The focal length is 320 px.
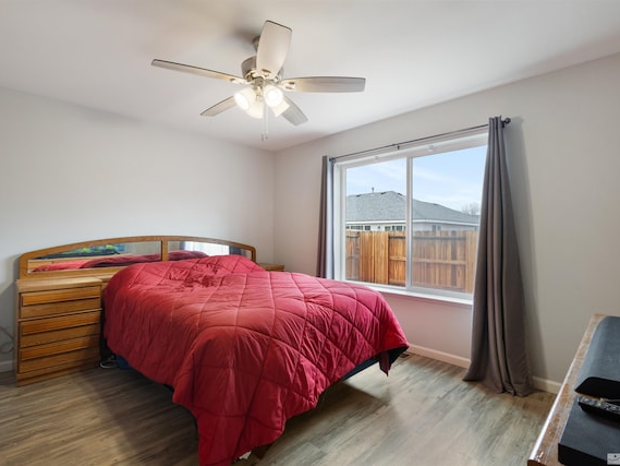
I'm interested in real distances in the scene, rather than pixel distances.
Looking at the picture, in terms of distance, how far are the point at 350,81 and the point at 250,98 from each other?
669 mm

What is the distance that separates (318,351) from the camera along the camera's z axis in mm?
1887

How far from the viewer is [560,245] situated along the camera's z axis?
2408 millimetres

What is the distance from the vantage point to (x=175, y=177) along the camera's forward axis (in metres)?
3.68

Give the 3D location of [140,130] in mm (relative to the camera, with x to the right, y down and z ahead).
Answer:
(-1835, -1104, 3397)

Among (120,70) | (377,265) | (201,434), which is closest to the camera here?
(201,434)

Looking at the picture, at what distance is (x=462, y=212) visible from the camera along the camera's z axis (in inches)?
119

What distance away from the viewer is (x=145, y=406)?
2151mm

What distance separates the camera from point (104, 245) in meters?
3.13

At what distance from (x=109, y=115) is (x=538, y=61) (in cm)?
377

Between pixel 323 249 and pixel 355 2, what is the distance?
2565 mm

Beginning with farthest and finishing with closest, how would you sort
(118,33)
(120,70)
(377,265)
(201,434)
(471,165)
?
(377,265), (471,165), (120,70), (118,33), (201,434)

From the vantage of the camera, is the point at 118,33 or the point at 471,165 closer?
the point at 118,33

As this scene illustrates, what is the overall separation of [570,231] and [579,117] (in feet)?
2.70

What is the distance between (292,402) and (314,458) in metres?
0.35

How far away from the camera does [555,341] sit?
242 centimetres

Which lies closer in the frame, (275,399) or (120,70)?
(275,399)

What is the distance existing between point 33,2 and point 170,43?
692 millimetres

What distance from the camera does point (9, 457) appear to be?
1.64 m

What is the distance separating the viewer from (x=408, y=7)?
1.75 metres

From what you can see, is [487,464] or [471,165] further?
[471,165]

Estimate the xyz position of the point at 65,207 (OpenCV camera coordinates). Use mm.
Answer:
(-2301, -236, 2952)

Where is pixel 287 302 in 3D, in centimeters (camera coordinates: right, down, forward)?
(-15, 44, 202)
